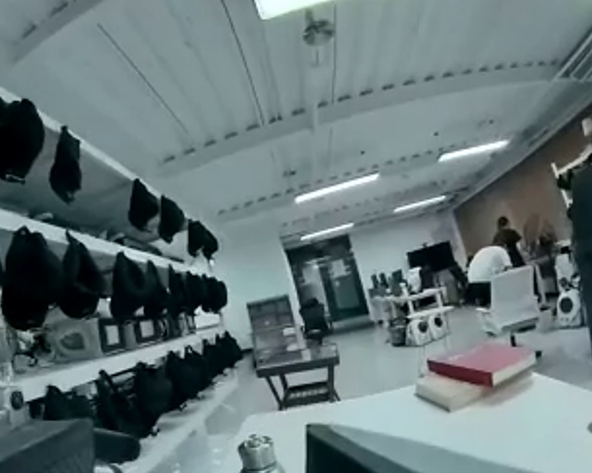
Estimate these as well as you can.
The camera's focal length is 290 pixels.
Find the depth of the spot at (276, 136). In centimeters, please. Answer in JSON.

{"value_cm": 303}

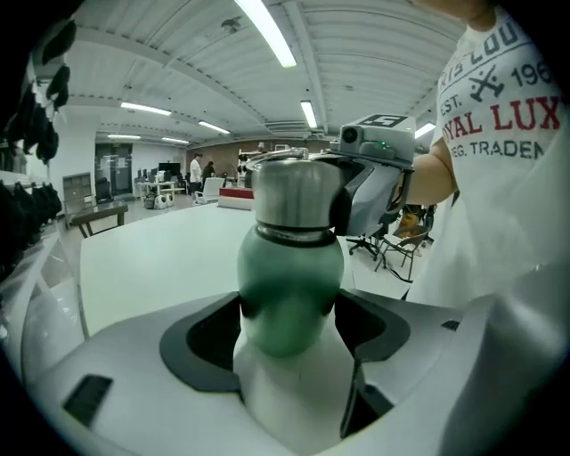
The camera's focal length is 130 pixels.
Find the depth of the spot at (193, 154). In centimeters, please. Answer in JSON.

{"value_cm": 468}

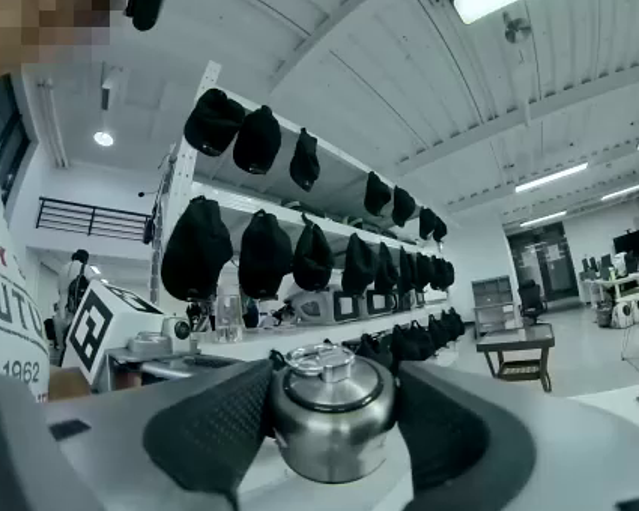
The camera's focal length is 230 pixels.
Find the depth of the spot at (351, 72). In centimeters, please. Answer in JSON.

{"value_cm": 157}

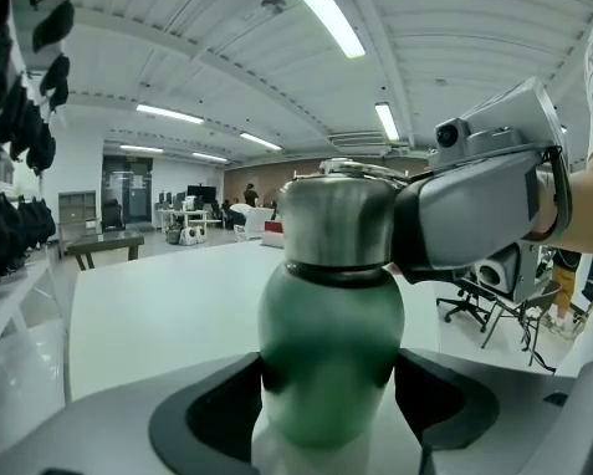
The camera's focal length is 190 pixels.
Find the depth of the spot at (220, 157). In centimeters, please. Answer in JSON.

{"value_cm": 559}

